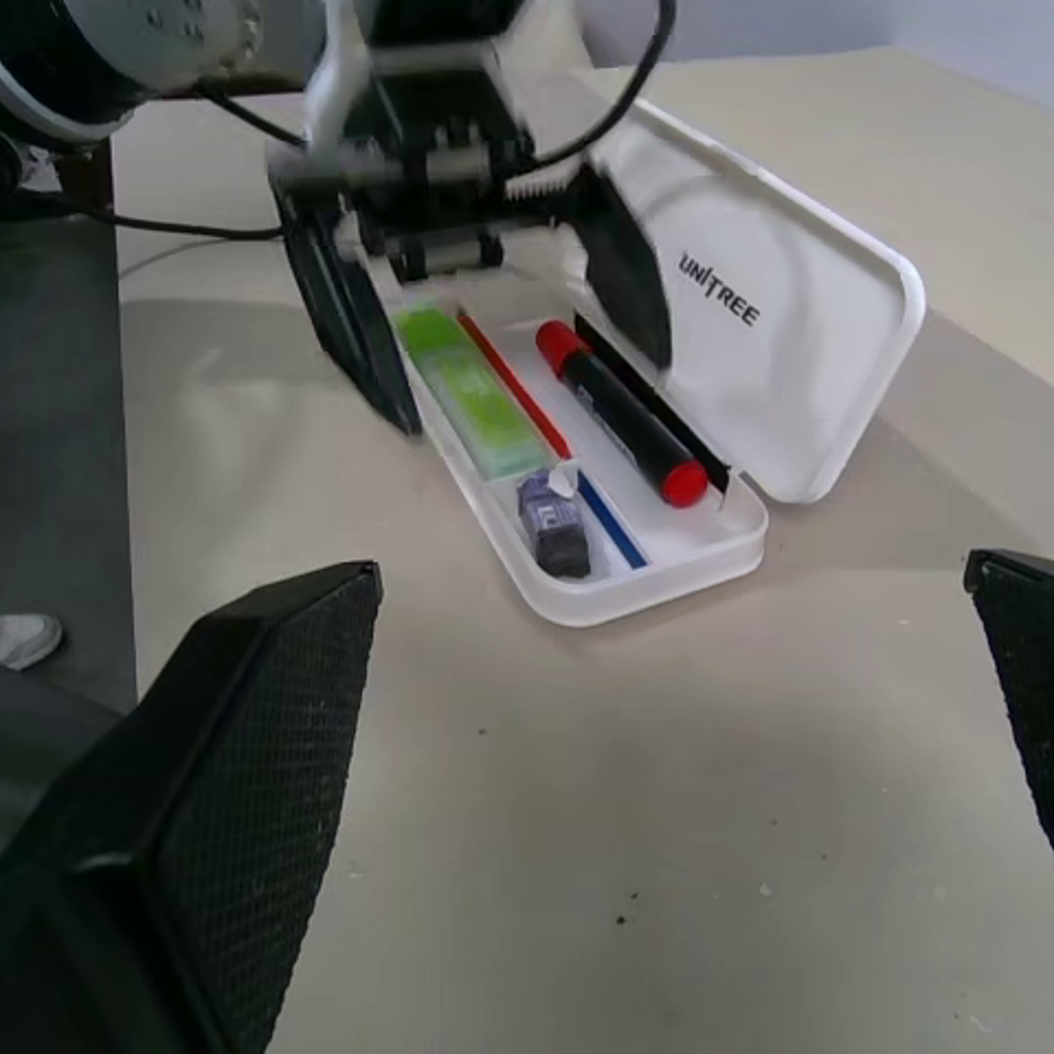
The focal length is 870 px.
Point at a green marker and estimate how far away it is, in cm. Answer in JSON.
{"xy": [484, 416], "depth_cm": 32.1}
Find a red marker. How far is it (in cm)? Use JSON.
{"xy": [655, 451], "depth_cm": 29.2}
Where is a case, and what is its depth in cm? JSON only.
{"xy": [798, 312], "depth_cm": 28.5}
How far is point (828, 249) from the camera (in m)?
0.273
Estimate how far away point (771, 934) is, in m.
0.188
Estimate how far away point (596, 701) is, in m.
0.237
